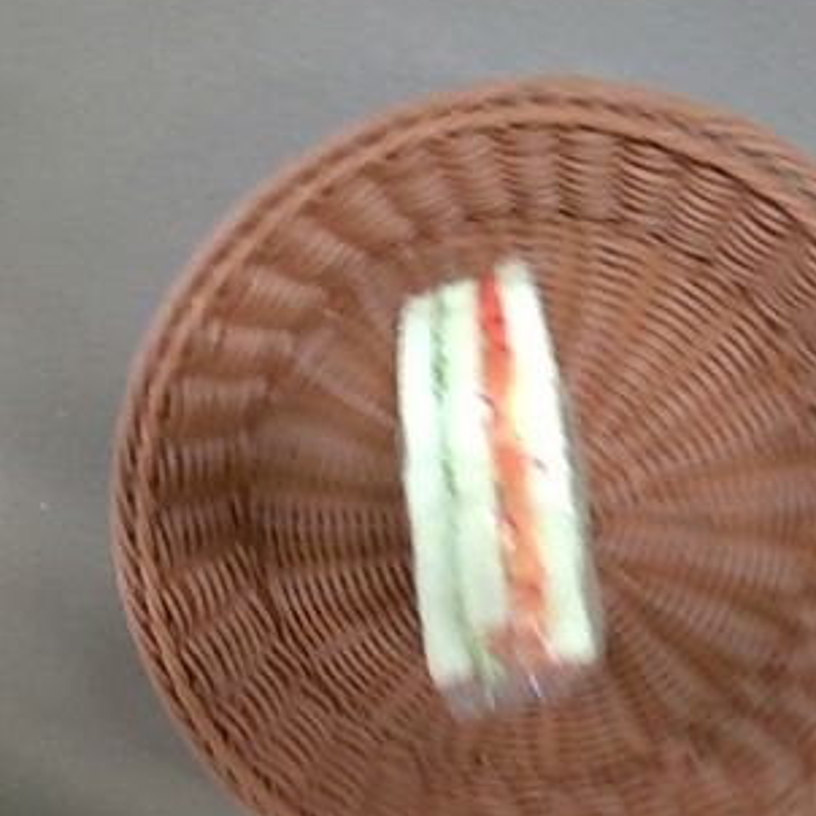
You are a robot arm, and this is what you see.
[request] For the sandwich, is its width over 0.03 m? True or false?
[reply] True
[request] Distance of the basket from the lens? [m] A rough figure will do.
[reply] ~0.40 m
[request] Find the distance between the sandwich and the camera. [m] A rough figure will do.
[reply] ~0.31 m
